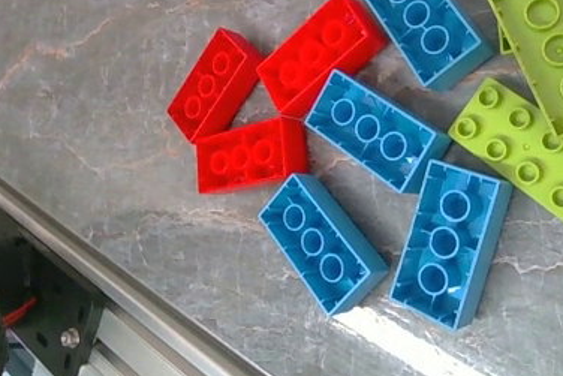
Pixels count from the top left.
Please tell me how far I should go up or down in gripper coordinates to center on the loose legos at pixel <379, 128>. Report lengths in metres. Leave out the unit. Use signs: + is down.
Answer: 0.055
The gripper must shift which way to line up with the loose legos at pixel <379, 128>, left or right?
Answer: right
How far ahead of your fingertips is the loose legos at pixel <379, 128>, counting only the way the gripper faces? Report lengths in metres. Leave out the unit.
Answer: 0.169
